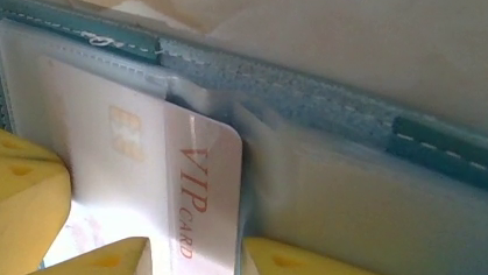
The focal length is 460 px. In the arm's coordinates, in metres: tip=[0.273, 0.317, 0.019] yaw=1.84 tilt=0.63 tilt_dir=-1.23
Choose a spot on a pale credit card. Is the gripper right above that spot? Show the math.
Pale credit card: at (155, 167)
Where the gripper would land: (205, 250)
Gap right in the image ≈ -0.013 m
Gap up in the image ≈ 0.015 m
Image right, in the arm's axes = (cos(yaw), sin(yaw)) = (cos(1.84), sin(1.84)) = (-0.266, 0.964)
Image up, in the arm's axes = (-sin(yaw), cos(yaw)) = (-0.964, -0.266)
Move = gap right × image right + gap up × image up = -0.013 × (-0.266, 0.964) + 0.015 × (-0.964, -0.266) = (-0.011, -0.017) m
Target = tip + move = (0.273, 0.317) + (-0.011, -0.017) = (0.262, 0.300) m
Length of the move = √((-0.011)² + (-0.017)²) = 0.02025 m
Lined up (within 0.02 m)? 0.02025 ≥ 0.02, so no
